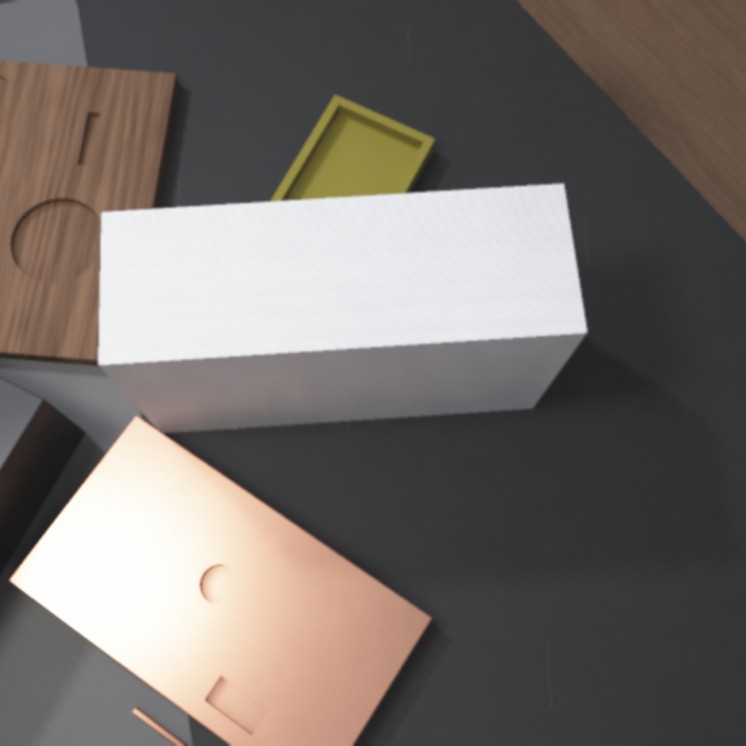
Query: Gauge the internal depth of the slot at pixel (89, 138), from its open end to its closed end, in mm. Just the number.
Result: 4
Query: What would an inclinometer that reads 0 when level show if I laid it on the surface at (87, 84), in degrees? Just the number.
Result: 0
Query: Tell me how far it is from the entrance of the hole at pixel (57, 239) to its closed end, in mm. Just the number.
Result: 4
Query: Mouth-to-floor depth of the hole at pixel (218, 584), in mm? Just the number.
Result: 7
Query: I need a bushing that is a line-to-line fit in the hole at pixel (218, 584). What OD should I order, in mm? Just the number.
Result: 20
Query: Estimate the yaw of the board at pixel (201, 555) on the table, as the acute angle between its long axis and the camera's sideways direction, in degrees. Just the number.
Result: 34
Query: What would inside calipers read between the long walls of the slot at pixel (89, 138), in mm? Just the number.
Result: 7
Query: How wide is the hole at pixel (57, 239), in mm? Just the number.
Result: 54
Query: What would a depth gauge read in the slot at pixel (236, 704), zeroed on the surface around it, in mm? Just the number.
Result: 5
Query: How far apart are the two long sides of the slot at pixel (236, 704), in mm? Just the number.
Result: 14
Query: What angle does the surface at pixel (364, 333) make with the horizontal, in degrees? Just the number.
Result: 0
